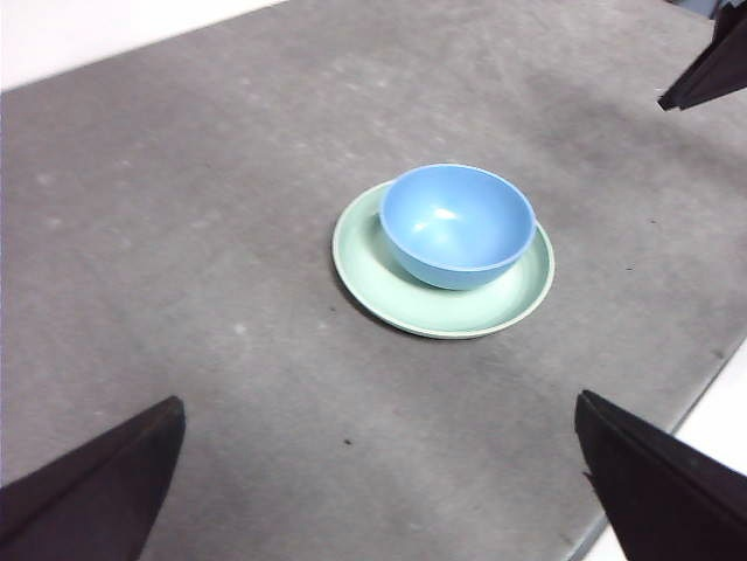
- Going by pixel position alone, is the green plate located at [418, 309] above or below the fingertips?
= above
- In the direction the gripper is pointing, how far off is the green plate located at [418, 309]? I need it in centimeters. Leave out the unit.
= 31.6
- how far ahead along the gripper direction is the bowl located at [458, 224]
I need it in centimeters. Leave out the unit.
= 40.0
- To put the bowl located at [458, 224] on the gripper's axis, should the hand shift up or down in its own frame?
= down
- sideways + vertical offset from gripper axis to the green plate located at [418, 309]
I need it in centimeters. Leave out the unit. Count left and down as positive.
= (-3.0, 11.2)
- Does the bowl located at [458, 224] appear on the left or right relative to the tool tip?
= right
